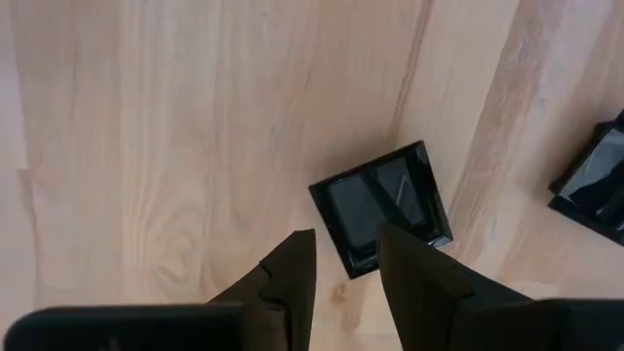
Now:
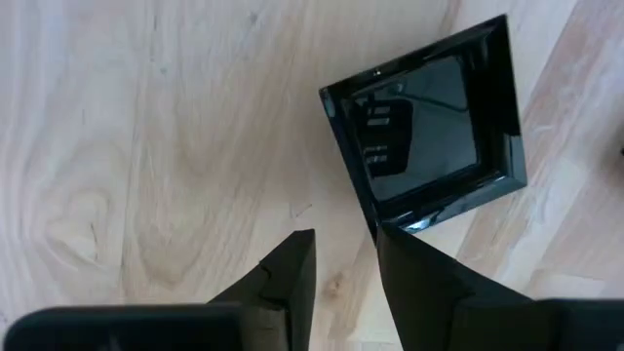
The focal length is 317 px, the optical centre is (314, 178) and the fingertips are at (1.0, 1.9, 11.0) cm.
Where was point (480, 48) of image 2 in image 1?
[415, 152]
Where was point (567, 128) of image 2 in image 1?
[501, 173]
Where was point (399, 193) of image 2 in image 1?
[367, 242]
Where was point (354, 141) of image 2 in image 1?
[335, 215]
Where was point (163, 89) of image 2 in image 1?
[222, 175]
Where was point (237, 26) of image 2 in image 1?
[264, 133]
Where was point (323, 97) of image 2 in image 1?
[311, 191]
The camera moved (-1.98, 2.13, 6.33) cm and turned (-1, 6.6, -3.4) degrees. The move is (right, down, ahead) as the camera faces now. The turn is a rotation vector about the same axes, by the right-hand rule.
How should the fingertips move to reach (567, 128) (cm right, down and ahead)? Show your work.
In image 1: (501, 173)
Lens distortion: small
Without the rotation = (501, 173) rotated by (1, -6.6, 3.4) degrees = (455, 177)
Parallax in x = 455 - 567 = -112 px
Pixels from centre = 455 - 314 = 141 px
Depth = (focal length * move right - pixels from centre * move ahead) / parallax = (317 * (-1.98) - 141 * 6.33) / (-112) = (-627.66 - 892.53) / (-112) = -1520.19 / (-112) = 13.6 cm
Right of the camera: about 11.0 cm
Down from the camera: about -2.2 cm
From the fingertips = (right, down, depth) - fingertips = (11.0, -2.2, 13.6) - (1.0, 1.9, 11.0) = (10.0, -4.1, 2.6) cm
If I closed now, would that point be between the fingertips? no
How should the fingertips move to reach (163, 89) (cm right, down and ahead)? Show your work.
In image 1: (222, 175)
Lens distortion: small
Without the rotation = (222, 175) rotated by (1, -6.6, 3.4) degrees = (181, 162)
Parallax in y = 162 - 89 = 73 px
Pixels from centre = 162 - 178 = -16 px
Depth = (focal length * move down - pixels from centre * move ahead) / parallax = (317 * 2.13 - (-16) * 6.33) / 73 = (675.21 - (-101.28)) / 73 = 776.49 / 73 = 10.6 cm
Right of the camera = (x - centre x) * depth / focal length = (163 - 314) * 10.6 / 317 = -5.0 cm
Down from the camera = (y - centre y) * depth / focal length = (89 - 178) * 10.6 / 317 = -3.0 cm
From the fingertips = (right, down, depth) - fingertips = (-5.0, -3.0, 10.6) - (1.0, 1.9, 11.0) = (-6.0, -4.9, -0.4) cm
If I closed now, would that point be between the fingertips? no
